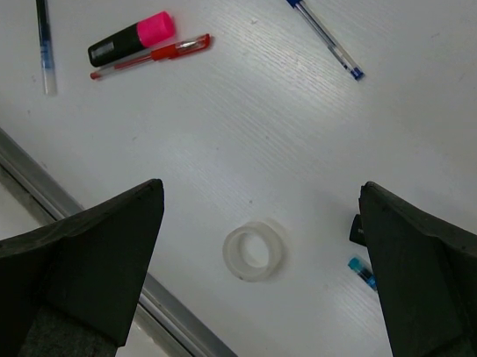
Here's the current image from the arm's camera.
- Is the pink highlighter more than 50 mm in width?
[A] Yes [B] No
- B
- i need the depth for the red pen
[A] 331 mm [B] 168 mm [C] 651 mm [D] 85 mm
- A
